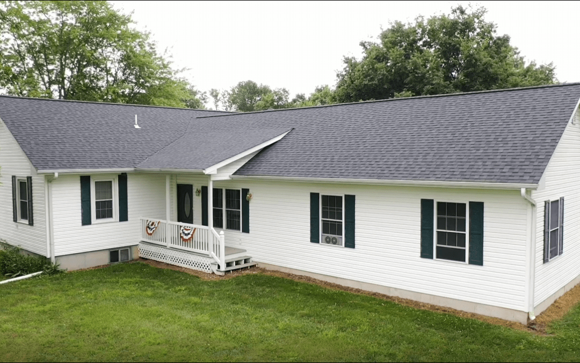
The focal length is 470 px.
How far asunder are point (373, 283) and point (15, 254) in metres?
10.5

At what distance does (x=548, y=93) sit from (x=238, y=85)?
61413 mm

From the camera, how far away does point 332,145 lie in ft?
43.7

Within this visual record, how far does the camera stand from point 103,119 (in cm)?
1728

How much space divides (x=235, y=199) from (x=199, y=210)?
1.61 m

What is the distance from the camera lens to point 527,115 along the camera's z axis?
10781 mm

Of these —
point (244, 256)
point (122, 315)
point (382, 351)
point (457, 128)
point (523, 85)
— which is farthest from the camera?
point (523, 85)

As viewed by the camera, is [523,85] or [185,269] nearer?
[185,269]

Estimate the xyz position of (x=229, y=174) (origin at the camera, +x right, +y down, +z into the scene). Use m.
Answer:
(-1.75, -0.20, 13.69)

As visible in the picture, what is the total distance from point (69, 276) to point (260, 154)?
6.38 m

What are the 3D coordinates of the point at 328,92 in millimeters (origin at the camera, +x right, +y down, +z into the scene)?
(3266, -7582, 40125)

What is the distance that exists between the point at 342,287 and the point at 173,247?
18.0 ft

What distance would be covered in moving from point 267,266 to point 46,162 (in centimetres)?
690

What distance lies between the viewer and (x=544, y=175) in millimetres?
8953

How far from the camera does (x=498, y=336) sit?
8.55m

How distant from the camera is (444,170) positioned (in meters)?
10.2

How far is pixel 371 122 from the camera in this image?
13734mm

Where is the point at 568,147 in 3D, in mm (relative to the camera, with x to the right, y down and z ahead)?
(6546, -806, 11070)

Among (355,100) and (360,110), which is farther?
(355,100)

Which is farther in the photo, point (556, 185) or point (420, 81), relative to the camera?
point (420, 81)

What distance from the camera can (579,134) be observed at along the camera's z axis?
38.9ft

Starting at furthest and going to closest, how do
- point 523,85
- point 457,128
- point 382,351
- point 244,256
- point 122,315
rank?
point 523,85 > point 244,256 > point 457,128 > point 122,315 > point 382,351

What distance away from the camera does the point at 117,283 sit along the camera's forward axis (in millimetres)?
12336
